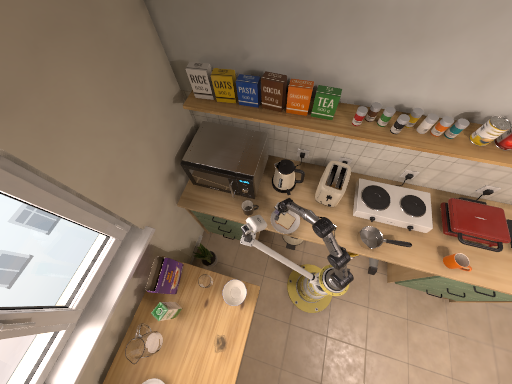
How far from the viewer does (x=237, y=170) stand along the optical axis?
133.5 centimetres

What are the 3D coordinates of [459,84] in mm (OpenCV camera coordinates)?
(863, -456, 911)

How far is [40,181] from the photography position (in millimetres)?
817

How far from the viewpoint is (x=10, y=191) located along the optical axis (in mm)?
720

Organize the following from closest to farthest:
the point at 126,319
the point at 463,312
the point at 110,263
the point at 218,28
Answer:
the point at 218,28 → the point at 110,263 → the point at 126,319 → the point at 463,312

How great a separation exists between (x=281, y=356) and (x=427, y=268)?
135.5 cm

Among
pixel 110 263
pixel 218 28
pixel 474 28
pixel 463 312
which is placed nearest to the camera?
pixel 474 28

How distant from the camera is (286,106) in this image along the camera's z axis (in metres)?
1.146

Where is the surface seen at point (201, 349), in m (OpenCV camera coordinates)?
(-0.320, 0.924, 1.259)

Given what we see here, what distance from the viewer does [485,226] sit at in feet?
4.180

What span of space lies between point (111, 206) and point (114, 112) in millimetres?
447

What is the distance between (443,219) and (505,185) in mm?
392

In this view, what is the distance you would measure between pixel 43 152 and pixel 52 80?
240mm

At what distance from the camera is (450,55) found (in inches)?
32.78

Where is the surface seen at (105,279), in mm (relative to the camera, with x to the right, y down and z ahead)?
(-857, 498, 1222)

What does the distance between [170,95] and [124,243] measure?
3.096 ft

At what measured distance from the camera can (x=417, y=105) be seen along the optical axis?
1040mm

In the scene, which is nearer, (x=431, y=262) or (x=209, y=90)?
(x=209, y=90)

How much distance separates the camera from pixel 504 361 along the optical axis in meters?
1.744

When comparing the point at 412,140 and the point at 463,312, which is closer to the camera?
the point at 412,140

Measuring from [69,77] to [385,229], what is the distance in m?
1.771

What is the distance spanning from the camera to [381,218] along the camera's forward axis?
4.562ft

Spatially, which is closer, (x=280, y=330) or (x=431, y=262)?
(x=431, y=262)
